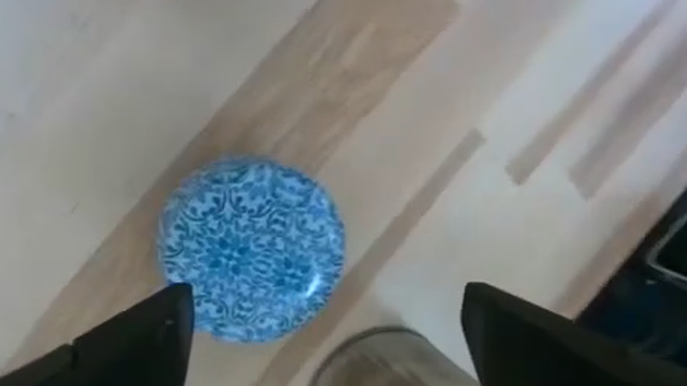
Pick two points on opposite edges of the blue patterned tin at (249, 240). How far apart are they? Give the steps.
True span ≈ 6.6 cm
Edges: (206, 167), (301, 326)
Span in the image = √((301 − 206)² + (326 − 167)²) = 185 px
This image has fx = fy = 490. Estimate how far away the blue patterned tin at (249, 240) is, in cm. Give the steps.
Depth = focal length × true span / span in the image = 490 × 6.6 / 185 = 17.5 cm
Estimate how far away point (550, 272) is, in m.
0.276
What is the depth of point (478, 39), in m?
0.221
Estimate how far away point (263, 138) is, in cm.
19.7
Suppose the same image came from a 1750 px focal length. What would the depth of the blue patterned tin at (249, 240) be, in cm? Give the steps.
Depth = focal length × true span / span in the image = 1750 × 6.6 / 185 = 62.4 cm
